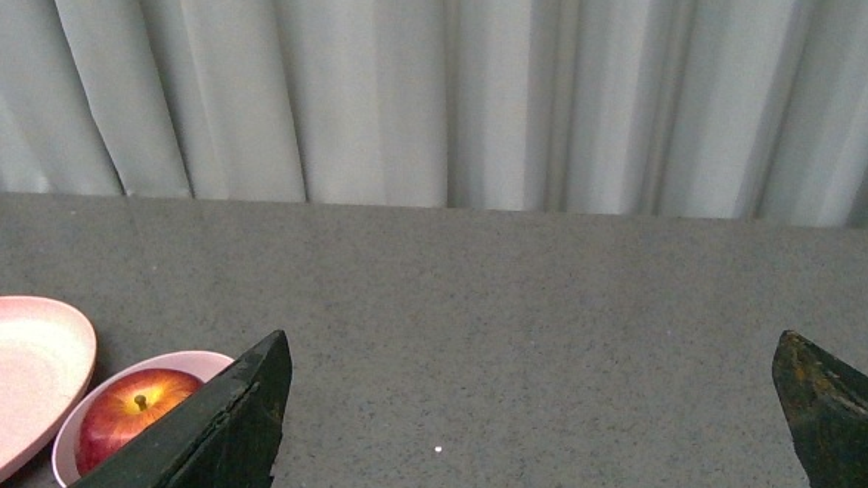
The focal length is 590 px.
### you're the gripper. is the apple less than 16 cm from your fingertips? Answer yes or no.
no

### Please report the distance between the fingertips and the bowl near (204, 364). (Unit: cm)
39.8 cm

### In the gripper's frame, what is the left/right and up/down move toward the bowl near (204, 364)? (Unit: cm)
left: 20.6 cm, down: 24.2 cm

